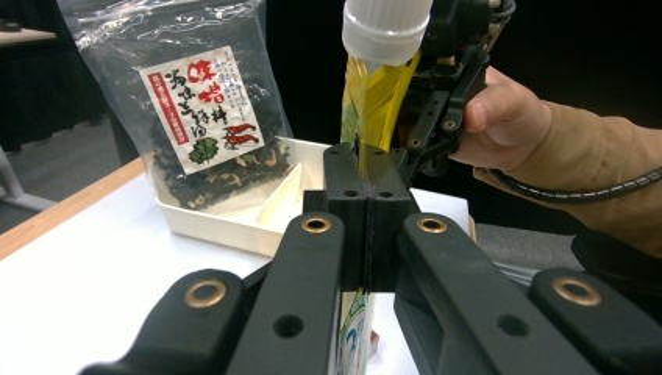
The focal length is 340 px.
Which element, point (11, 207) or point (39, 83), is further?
point (39, 83)

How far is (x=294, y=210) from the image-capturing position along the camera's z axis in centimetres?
45.7

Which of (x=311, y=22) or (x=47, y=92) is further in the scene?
(x=47, y=92)

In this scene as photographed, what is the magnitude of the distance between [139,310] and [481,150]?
35.0cm

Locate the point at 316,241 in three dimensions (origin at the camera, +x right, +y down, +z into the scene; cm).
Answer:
(-0.3, 1.1, 7.3)

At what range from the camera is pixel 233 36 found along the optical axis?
1.245 feet

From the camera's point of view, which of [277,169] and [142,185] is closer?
[277,169]

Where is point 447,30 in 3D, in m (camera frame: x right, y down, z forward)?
(0.069, -0.094, 0.201)

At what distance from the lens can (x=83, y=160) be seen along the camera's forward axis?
1.878 m

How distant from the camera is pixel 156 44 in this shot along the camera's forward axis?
347 mm

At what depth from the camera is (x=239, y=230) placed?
372mm

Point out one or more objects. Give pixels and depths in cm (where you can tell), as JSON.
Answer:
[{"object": "yellow film", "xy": [383, 97]}, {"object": "cap", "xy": [386, 25], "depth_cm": 9.5}]

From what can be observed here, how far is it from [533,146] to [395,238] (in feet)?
0.836

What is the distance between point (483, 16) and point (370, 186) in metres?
0.178

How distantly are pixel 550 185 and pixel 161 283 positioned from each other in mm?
393

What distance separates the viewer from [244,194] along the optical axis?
0.437m

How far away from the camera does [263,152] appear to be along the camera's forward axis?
42.8 cm

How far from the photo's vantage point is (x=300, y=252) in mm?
69
